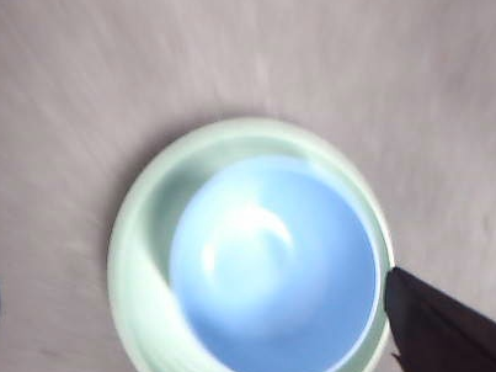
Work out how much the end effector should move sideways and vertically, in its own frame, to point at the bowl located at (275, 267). 5.7 cm right, 14.6 cm down
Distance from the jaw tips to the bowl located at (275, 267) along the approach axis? around 23.9 cm
